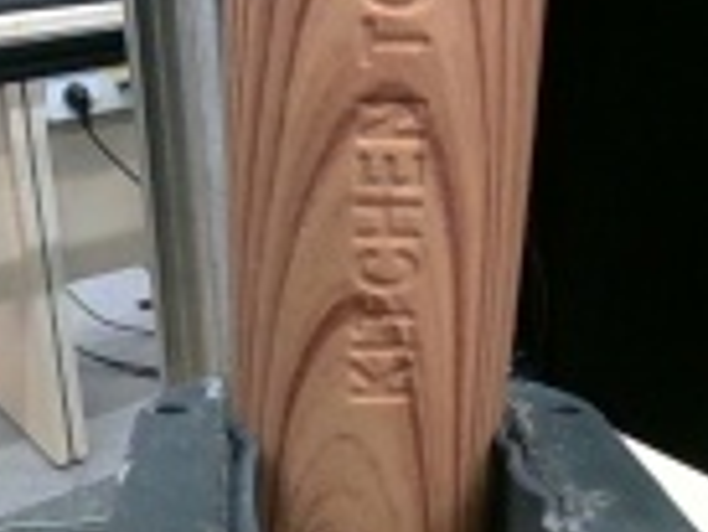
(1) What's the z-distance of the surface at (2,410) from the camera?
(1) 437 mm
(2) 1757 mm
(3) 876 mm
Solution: 2
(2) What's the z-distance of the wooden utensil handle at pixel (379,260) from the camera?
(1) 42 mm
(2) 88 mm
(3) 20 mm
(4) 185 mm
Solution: 2
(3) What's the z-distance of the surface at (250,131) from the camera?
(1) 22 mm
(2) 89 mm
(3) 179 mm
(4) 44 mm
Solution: 2
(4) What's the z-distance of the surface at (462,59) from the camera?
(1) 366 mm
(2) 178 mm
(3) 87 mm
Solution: 3
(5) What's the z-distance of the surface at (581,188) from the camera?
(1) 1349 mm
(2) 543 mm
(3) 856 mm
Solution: 1
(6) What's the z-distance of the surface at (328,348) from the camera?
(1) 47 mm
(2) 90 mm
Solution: 2
